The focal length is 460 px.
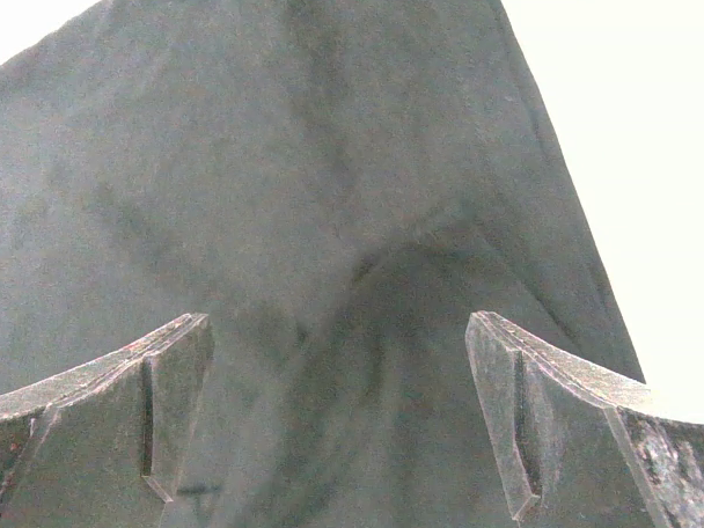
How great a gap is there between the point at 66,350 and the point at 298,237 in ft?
0.48

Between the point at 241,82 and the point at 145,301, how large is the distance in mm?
118

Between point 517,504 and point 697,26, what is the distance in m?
0.18

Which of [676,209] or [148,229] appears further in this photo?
[148,229]

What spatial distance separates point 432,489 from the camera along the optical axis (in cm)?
20.2

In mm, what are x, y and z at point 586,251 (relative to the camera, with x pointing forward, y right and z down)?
(180, 94, -5)

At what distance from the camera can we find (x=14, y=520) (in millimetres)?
68

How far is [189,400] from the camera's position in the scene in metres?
0.13

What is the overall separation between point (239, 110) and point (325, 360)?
12.3 centimetres

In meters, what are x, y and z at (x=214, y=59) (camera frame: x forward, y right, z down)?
(0.213, -0.065, -0.096)

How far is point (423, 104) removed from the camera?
19.2cm

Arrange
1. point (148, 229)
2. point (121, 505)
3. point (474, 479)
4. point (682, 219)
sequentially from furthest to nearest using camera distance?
1. point (148, 229)
2. point (474, 479)
3. point (682, 219)
4. point (121, 505)

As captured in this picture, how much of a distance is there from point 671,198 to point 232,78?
193 millimetres

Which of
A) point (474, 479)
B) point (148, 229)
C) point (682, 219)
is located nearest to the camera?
point (682, 219)

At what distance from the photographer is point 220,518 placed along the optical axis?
0.23 metres

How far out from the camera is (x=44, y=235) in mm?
244

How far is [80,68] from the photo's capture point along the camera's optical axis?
0.23 meters

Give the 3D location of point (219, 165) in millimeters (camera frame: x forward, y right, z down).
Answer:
(216, -63, -47)

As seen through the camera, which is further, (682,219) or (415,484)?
(415,484)

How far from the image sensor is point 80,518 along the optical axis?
0.08 m

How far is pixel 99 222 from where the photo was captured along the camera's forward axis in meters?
0.23

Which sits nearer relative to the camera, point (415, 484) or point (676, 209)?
point (676, 209)

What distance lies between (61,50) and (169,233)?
11.2 centimetres
